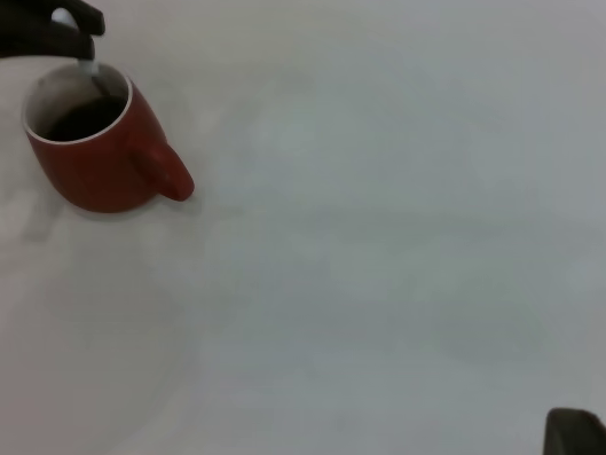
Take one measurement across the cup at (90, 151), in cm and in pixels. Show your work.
Actual size: about 9.1 cm
Edges: (48, 176), (153, 114)
Size in pixels = sqrt((153 - 48)^2 + (176 - 114)^2) = 122 px
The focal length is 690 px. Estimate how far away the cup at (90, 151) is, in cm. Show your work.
Depth = focal length * actual size / size in pixels = 690 * 9.1 / 122 = 51.5 cm
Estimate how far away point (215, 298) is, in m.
0.537
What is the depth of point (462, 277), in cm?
54.2
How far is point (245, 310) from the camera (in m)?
0.531
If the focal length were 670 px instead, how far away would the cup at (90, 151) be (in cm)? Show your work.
Depth = focal length * actual size / size in pixels = 670 * 9.1 / 122 = 50.0 cm
